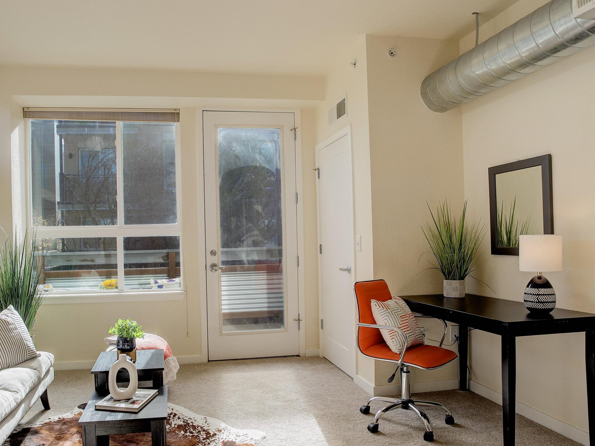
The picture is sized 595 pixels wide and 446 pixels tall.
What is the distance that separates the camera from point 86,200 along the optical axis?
4387mm

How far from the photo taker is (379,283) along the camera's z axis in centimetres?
351

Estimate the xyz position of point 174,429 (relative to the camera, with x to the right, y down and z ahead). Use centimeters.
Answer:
(-80, 135, 285)

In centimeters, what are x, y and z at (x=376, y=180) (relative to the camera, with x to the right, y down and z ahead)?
(60, -33, 376)

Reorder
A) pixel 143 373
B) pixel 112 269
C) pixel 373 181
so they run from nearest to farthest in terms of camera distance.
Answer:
pixel 143 373 → pixel 373 181 → pixel 112 269

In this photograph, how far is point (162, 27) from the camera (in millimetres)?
3443

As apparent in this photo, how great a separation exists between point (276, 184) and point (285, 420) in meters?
2.51

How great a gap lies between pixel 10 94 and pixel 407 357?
4027 mm

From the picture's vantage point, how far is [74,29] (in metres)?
3.36

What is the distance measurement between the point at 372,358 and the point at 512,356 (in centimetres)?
96

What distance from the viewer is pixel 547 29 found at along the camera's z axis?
278cm

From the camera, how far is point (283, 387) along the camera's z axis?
3.81 m

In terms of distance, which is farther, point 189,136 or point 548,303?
point 189,136

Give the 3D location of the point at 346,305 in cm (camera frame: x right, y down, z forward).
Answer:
(43, 75, 419)

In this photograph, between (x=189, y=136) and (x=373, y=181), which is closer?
(x=373, y=181)

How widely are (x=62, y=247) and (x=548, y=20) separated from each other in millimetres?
4236

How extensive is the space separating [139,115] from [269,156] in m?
1.41

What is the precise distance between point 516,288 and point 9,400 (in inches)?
132

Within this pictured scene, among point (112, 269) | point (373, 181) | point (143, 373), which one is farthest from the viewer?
point (112, 269)

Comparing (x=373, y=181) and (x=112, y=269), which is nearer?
(x=373, y=181)

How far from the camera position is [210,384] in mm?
3836

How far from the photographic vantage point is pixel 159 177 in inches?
181

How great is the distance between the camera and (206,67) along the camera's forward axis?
4.31 meters
